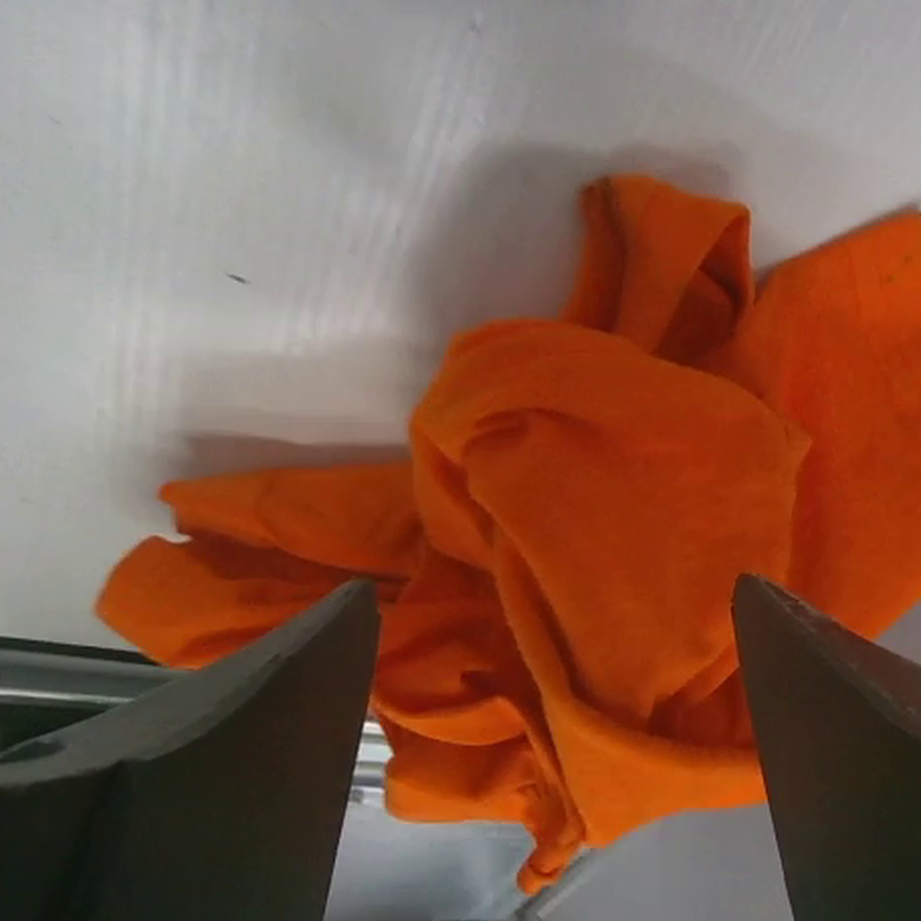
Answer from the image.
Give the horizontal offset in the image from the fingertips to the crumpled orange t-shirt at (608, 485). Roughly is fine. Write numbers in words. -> right by twelve millimetres
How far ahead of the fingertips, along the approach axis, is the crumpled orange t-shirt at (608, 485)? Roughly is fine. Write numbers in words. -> thirty millimetres
